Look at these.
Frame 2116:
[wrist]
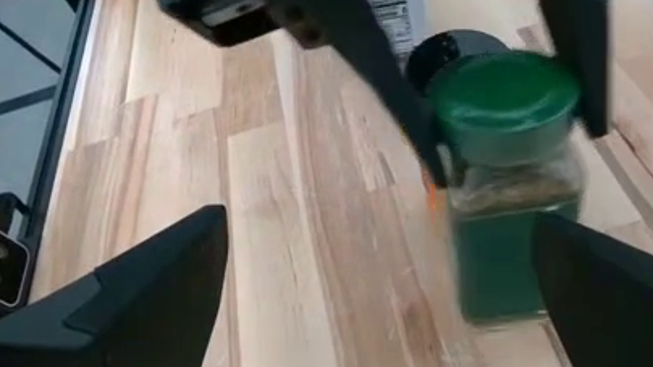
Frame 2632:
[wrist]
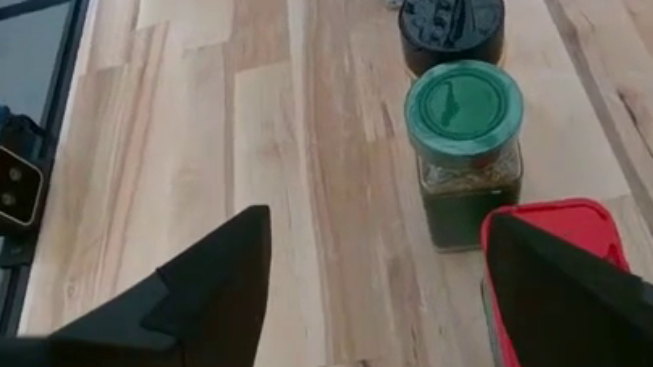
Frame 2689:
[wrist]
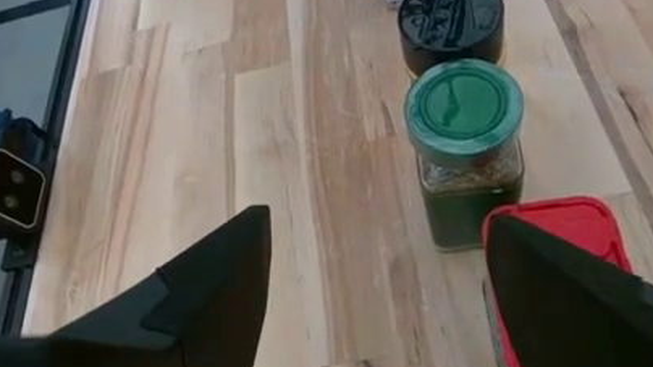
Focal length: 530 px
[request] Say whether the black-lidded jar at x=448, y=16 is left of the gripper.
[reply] no
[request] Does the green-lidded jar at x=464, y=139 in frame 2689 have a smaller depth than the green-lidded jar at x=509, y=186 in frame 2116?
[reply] no
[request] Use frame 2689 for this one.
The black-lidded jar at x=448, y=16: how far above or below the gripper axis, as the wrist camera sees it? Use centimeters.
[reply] 2.8cm up
